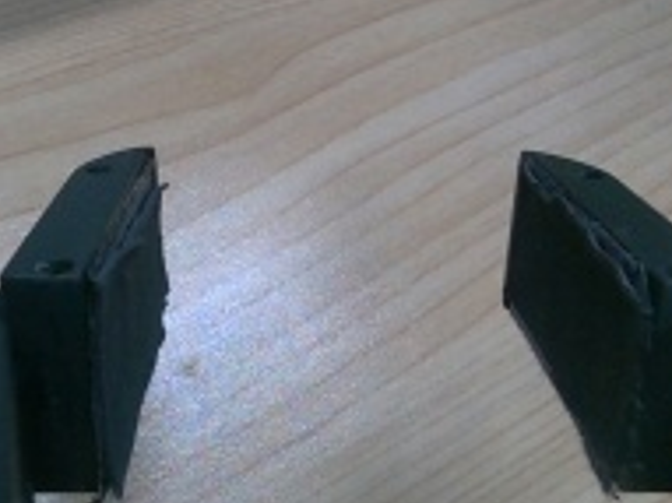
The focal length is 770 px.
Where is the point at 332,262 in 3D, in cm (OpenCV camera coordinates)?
(-0.1, 0.2, 15.0)

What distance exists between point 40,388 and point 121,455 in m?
0.013

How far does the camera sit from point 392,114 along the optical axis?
0.171 meters

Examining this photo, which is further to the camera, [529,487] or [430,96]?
[430,96]

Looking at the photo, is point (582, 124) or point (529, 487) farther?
point (582, 124)

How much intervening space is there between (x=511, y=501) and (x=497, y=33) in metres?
0.114

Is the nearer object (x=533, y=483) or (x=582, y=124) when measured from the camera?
(x=533, y=483)

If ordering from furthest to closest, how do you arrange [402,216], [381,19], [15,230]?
[381,19], [402,216], [15,230]

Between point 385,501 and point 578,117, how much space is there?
105 millimetres

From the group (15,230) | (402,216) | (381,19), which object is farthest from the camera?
(381,19)

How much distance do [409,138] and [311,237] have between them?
0.036 metres

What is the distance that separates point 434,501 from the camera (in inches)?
5.27

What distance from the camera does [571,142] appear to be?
18.2 cm

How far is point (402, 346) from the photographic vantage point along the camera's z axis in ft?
0.478

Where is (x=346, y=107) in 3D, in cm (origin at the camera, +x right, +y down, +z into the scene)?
(0.2, -3.2, 16.8)

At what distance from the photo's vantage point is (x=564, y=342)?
0.099 m

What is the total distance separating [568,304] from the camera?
97 millimetres

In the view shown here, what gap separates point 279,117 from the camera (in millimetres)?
162

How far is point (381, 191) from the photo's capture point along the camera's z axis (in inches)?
6.32

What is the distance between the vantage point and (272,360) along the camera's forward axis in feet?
0.451

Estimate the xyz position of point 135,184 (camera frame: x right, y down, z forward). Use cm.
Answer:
(-2.5, -0.8, 9.4)

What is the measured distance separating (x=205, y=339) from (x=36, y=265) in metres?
0.063

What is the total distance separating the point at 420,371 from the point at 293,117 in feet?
0.195
